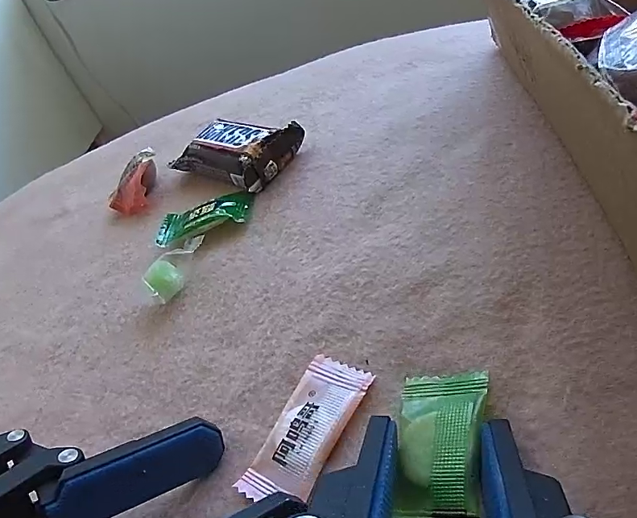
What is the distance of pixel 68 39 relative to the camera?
2.186 ft

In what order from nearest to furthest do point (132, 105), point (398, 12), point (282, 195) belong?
point (282, 195) < point (398, 12) < point (132, 105)

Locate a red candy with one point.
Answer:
[132, 182]

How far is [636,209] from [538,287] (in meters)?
0.044

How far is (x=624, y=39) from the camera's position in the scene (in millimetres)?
130

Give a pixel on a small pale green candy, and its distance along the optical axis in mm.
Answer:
[165,278], 196 mm

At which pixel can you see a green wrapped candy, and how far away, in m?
(440, 453), 0.110 m

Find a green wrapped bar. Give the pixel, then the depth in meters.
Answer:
(204,219), 0.214 meters

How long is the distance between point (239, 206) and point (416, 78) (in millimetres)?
107

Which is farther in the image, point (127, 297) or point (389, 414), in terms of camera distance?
point (127, 297)

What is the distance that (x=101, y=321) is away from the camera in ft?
0.707

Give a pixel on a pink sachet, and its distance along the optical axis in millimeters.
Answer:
(309,426), 133 millimeters

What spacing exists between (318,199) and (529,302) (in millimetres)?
98

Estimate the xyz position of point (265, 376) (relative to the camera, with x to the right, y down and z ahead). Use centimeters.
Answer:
(-1.8, 3.7, 15.5)

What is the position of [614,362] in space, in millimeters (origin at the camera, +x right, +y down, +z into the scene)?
(76, 26, 110)

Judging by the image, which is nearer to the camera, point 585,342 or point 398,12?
point 585,342

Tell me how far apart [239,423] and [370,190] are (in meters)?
0.100

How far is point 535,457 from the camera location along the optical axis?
104mm

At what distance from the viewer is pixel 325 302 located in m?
0.164

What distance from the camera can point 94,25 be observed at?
2.132 ft

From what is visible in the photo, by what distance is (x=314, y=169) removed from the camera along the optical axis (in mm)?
216

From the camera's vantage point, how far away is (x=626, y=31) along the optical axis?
0.131 metres
